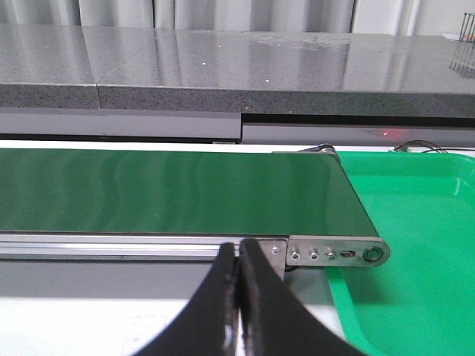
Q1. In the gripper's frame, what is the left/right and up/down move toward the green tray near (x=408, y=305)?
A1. 14.5 cm right, 15.1 cm down

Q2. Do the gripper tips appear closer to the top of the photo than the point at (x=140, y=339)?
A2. yes

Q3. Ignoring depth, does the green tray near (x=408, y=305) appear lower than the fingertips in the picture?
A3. yes

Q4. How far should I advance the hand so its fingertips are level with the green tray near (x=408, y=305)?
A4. approx. 15.9 cm

